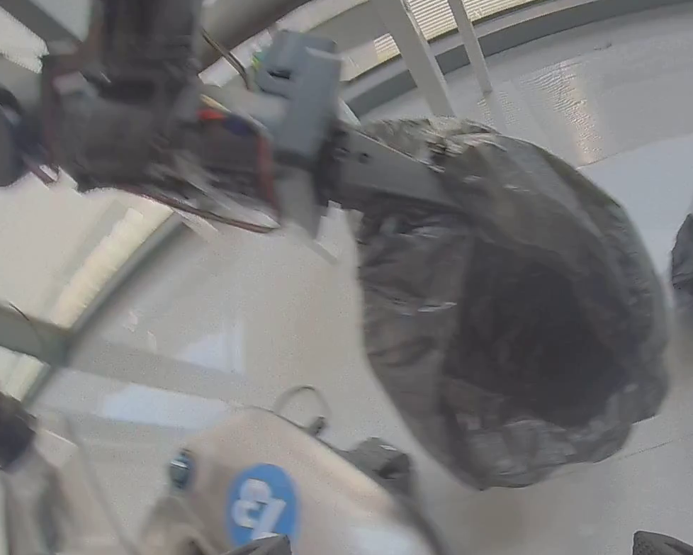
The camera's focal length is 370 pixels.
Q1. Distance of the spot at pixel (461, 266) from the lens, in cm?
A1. 19.5 centimetres

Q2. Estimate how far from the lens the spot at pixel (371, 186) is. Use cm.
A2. 17.6 centimetres

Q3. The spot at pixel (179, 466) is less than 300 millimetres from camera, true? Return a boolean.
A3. False

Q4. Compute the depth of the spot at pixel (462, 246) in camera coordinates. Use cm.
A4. 19.2 centimetres

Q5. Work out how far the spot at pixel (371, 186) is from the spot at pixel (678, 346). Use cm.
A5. 46.3 centimetres

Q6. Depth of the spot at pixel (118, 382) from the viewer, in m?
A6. 1.224 metres

